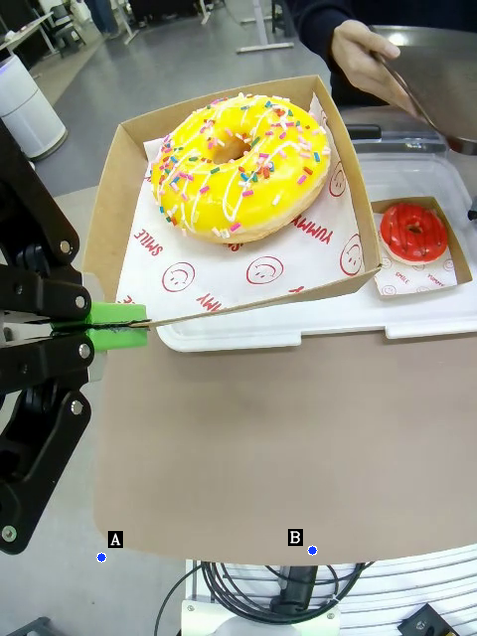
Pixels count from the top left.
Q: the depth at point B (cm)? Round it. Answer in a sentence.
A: I'd estimate 33 cm.
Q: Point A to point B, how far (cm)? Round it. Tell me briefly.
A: Roughly 114 cm in a straight line.
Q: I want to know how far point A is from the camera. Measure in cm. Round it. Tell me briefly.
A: About 107 cm from the camera.
